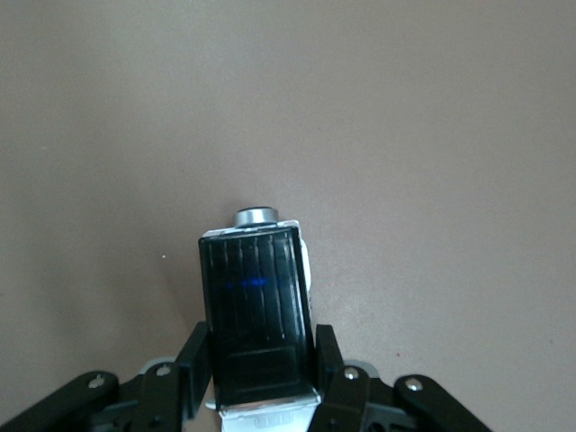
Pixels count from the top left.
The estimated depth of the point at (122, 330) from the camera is 7.1 inches.
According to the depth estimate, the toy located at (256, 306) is 5.6 inches from the camera.
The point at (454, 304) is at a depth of 8.1 inches.
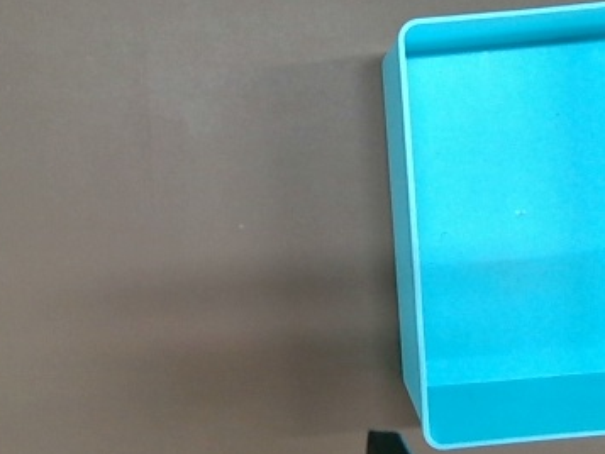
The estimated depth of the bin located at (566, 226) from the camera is 23.9 inches.
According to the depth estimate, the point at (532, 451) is 24.8 inches from the camera.
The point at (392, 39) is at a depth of 22.5 inches.
